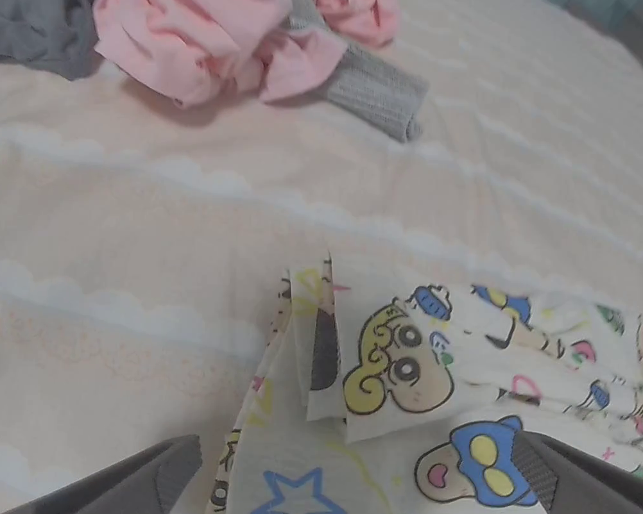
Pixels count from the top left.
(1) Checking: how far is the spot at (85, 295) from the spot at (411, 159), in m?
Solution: 0.203 m
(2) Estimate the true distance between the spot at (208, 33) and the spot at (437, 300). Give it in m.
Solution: 0.171 m
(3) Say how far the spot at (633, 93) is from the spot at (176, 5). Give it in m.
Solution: 0.965 m
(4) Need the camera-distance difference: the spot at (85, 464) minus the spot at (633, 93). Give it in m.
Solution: -0.452 m
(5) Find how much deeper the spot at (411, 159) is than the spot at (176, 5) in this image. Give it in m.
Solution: 0.080 m
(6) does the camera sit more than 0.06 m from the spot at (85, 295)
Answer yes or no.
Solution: yes
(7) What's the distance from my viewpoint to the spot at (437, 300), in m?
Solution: 0.144 m
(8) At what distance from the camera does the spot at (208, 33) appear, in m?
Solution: 0.145 m
